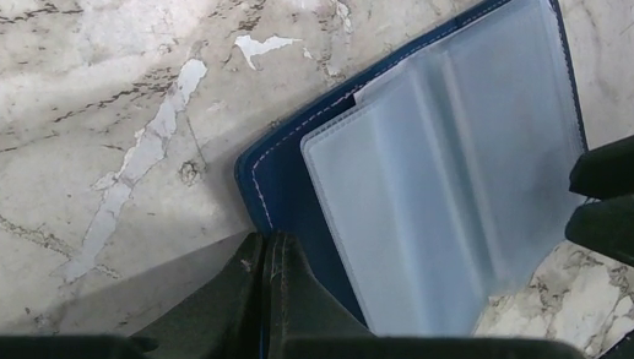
Which one is deeper in the image, the spot at pixel (190, 69) or the spot at pixel (618, 325)?
a: the spot at pixel (618, 325)
b: the spot at pixel (190, 69)
a: the spot at pixel (618, 325)
What's the z-distance of the spot at pixel (167, 265) from the camera?
a: 238 mm
b: 412 mm
c: 138 mm
d: 714 mm
c: 138 mm
Quick one: depth of the spot at pixel (72, 248)?
a: 124 mm
b: 68 mm
c: 38 mm
d: 21 mm
a: 124 mm
How far into the scene is the spot at pixel (478, 330), counting from the camera?
a: 215 mm
b: 327 mm
c: 497 mm
d: 755 mm
a: 215 mm
How far back from the lens is the spot at pixel (432, 9)?
a: 45 mm
b: 185 mm
c: 92 mm
b: 185 mm
please estimate depth for the spot at pixel (330, 58)
a: 36 mm
b: 98 mm
c: 59 mm
d: 162 mm
d: 162 mm
